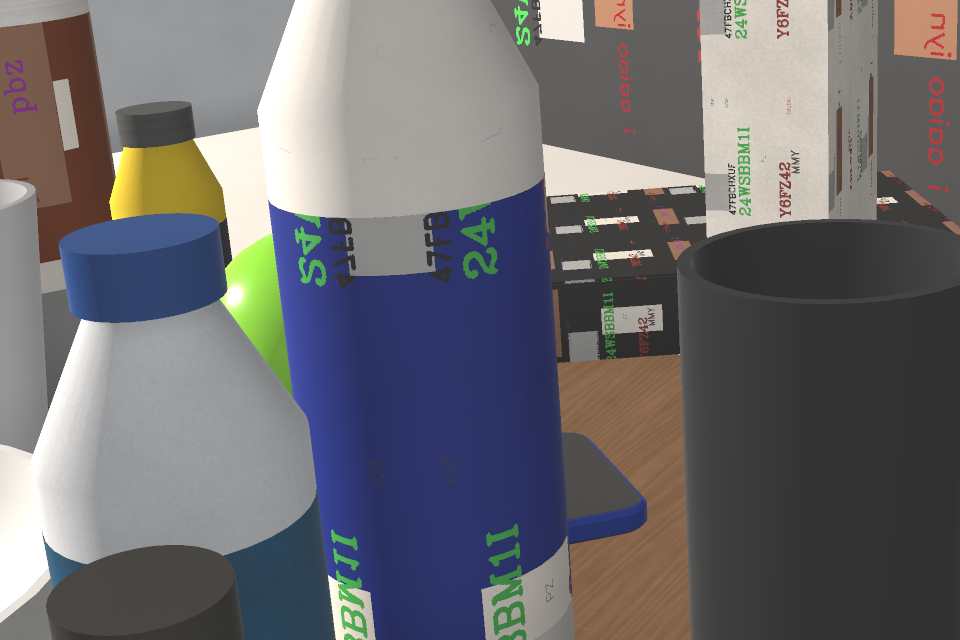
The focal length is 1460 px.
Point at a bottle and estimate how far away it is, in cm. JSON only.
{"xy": [178, 427], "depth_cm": 26.8}
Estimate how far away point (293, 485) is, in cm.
28.2
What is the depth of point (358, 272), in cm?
33.0
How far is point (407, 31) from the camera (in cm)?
32.1
